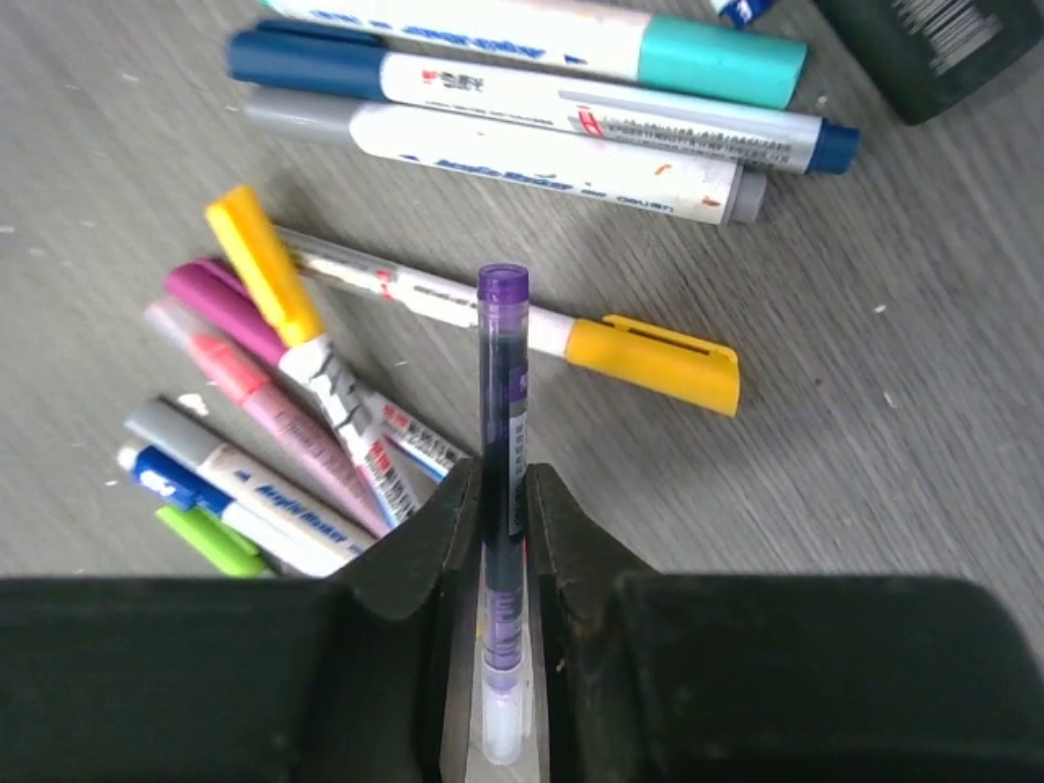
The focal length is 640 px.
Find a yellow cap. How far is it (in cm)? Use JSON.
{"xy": [237, 219], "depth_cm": 15.2}
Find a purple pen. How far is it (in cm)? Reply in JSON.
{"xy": [501, 281], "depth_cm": 11.9}
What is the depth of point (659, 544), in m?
0.18
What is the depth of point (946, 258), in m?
0.13
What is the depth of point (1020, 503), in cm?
14.5
